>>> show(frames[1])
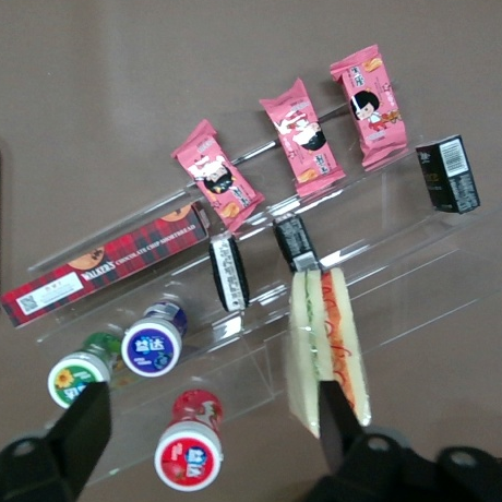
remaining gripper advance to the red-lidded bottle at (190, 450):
17.8 cm
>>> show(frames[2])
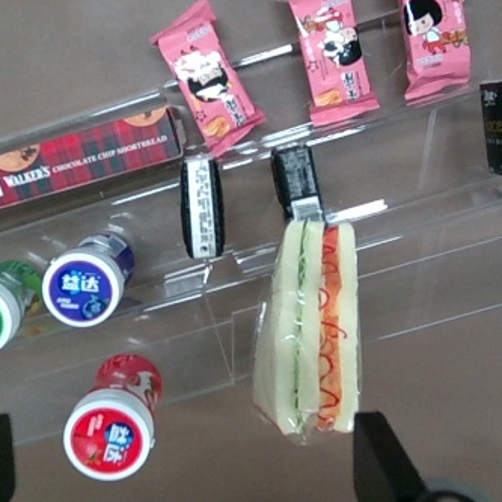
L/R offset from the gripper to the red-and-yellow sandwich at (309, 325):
6.2 cm right
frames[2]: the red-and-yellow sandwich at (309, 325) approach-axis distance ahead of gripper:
20.8 cm
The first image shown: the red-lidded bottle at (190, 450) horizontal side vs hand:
Left
